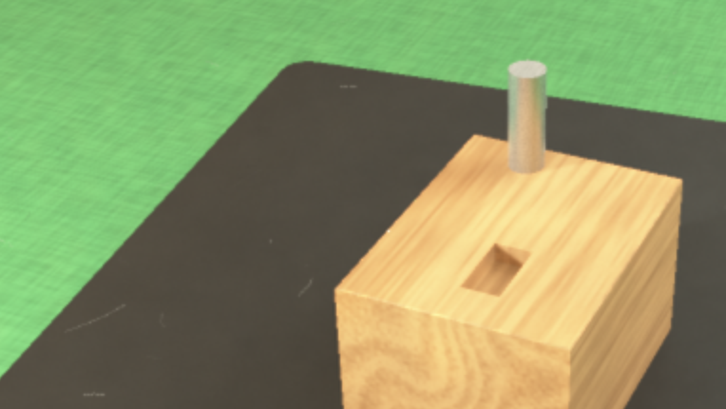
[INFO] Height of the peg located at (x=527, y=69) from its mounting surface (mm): 35
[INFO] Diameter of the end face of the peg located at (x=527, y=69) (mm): 12
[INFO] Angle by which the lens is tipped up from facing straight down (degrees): 58
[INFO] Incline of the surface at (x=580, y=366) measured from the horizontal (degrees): 90
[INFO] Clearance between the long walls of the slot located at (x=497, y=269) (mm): 13
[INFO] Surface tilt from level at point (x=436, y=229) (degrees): 0
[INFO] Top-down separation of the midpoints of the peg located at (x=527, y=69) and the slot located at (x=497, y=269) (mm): 63
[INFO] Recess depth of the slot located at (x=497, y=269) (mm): 6
